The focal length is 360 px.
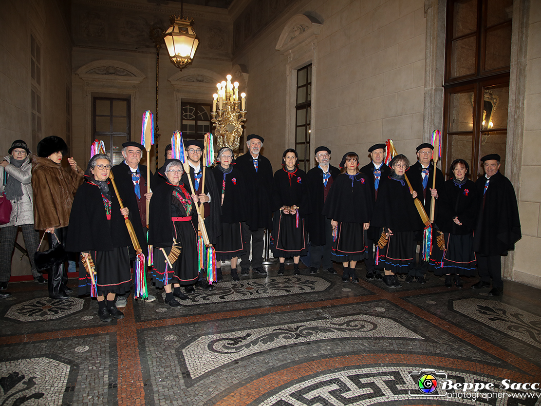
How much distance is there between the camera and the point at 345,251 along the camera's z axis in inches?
184

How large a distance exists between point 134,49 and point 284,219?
36.0 ft

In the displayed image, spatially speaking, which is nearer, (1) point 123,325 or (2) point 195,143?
(1) point 123,325

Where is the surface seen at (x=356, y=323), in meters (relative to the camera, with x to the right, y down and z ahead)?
(0.82, 1.14, 3.37)

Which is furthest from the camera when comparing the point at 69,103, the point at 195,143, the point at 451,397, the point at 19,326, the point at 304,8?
the point at 69,103

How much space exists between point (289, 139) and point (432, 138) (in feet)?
15.5

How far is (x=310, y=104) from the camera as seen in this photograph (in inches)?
349

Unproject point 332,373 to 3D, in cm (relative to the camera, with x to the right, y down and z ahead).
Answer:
(44, 122, 255)

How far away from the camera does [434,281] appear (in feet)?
15.4

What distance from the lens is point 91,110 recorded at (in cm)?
1289

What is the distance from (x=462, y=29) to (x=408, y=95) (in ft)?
3.80

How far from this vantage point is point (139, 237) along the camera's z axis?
12.3 ft

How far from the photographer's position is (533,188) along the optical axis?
14.2 feet

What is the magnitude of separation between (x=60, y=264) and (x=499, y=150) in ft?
18.7

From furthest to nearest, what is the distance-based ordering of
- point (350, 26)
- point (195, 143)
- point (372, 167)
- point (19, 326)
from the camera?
point (350, 26)
point (372, 167)
point (195, 143)
point (19, 326)

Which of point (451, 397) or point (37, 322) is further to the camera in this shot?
point (37, 322)

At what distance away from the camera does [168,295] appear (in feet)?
12.6

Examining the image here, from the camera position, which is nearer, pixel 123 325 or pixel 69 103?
pixel 123 325

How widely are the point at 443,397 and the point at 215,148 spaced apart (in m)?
12.3

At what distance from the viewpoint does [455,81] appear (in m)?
5.21

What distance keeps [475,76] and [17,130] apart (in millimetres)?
6965

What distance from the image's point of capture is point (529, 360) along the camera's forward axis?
270 cm

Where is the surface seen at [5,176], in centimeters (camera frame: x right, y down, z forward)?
(-310, -31, 433)
